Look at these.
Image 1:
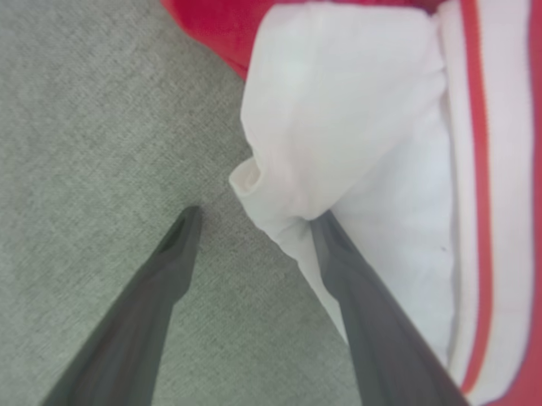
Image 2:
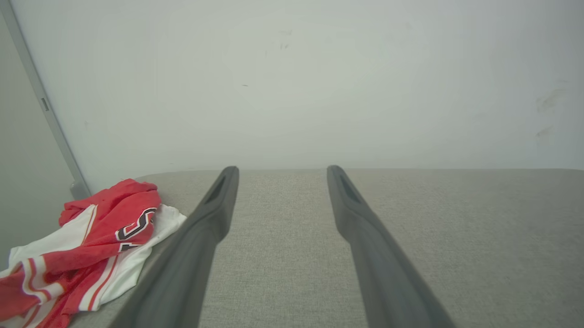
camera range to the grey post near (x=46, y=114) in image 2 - 62.2 centimetres
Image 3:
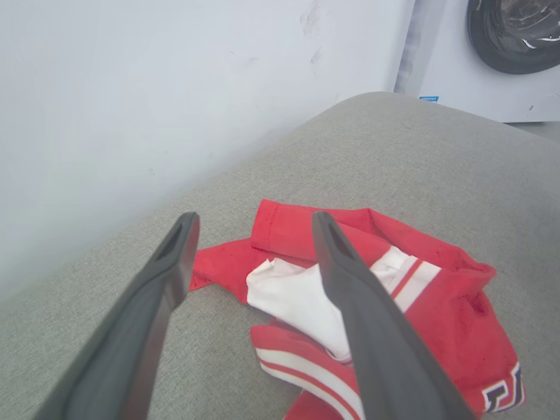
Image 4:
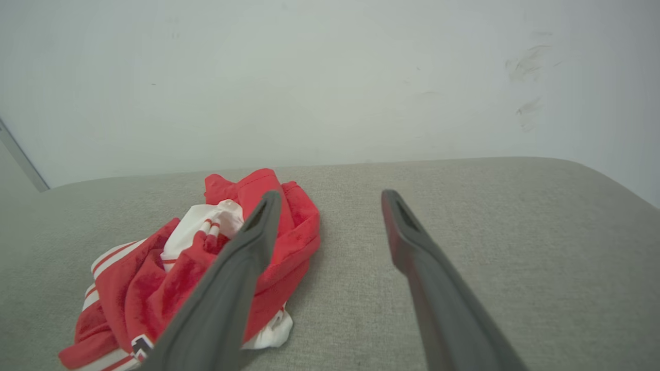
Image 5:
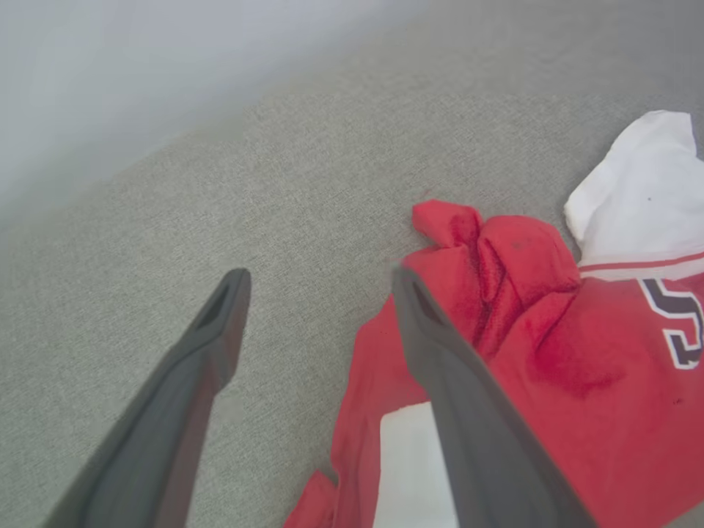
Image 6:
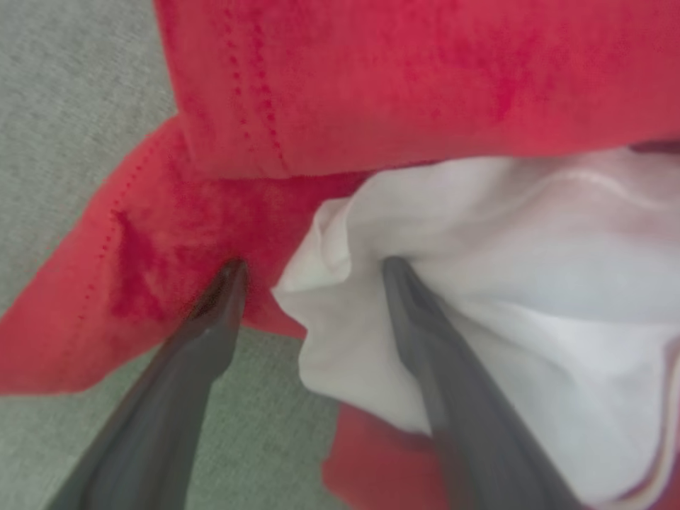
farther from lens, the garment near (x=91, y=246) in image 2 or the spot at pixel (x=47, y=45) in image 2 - the spot at pixel (x=47, y=45) in image 2
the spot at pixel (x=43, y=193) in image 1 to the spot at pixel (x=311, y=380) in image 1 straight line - 11.8 centimetres
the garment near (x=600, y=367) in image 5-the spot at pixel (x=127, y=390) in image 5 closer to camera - the garment near (x=600, y=367) in image 5
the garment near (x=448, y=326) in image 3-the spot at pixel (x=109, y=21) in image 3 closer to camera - the garment near (x=448, y=326) in image 3
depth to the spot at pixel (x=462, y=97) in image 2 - 59.8 centimetres
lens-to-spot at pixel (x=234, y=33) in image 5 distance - 41.3 centimetres
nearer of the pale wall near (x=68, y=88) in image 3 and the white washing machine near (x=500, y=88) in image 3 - the pale wall
